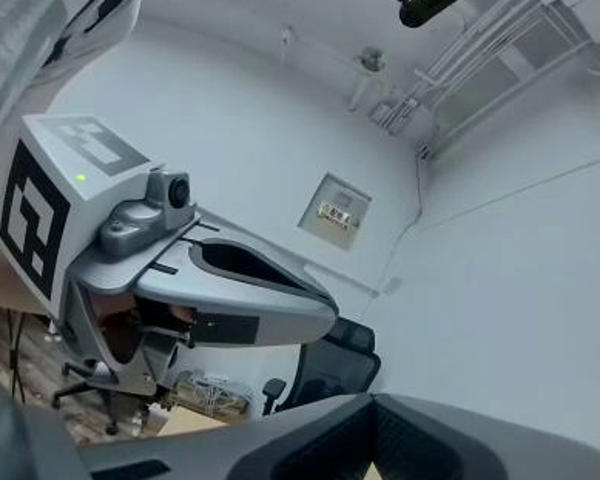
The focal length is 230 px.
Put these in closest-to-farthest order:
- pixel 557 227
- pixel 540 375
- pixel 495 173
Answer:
pixel 540 375, pixel 557 227, pixel 495 173

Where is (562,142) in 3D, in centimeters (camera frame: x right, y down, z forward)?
(130.3, -61.6, 71.8)

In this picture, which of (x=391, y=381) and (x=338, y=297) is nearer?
(x=391, y=381)

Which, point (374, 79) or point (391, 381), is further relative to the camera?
point (374, 79)

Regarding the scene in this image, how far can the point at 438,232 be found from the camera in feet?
5.110

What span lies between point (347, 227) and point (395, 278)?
622 mm

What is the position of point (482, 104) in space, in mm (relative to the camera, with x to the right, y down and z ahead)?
(1485, -1302, 1555)

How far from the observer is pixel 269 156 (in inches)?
82.24

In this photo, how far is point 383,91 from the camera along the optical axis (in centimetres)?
201.0

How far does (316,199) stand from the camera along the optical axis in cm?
206.0

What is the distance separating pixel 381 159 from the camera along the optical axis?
2.201m

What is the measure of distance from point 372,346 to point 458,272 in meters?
0.715

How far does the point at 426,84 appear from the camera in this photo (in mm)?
1664

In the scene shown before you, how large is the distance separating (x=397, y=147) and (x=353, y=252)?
4.051ft

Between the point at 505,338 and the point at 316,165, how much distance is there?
76.24 inches

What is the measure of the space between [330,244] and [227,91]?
5.793 feet

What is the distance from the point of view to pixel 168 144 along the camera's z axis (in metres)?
2.020

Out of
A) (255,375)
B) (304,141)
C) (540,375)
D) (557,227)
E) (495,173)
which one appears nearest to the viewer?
(540,375)

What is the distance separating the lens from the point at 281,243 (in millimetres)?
1964

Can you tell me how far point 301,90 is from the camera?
7.402 ft

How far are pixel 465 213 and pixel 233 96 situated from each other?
2258 millimetres

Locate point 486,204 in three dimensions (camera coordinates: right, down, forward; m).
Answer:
(1.135, -0.275, 1.162)

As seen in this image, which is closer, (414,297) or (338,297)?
(414,297)
